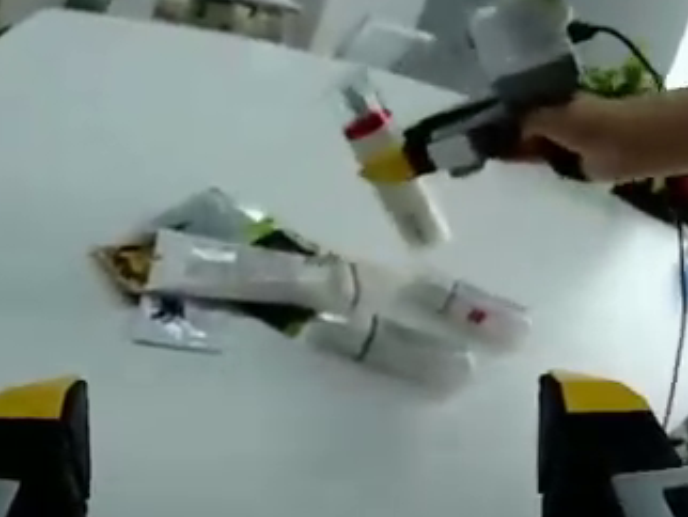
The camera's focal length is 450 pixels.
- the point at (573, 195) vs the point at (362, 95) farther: the point at (573, 195)
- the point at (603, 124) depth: 25 centimeters
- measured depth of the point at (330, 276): 35 centimeters
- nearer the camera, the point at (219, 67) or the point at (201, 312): the point at (201, 312)
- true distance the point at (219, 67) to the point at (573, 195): 80 centimeters
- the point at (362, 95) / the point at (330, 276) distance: 14 centimeters
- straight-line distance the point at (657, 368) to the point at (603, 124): 37 centimeters
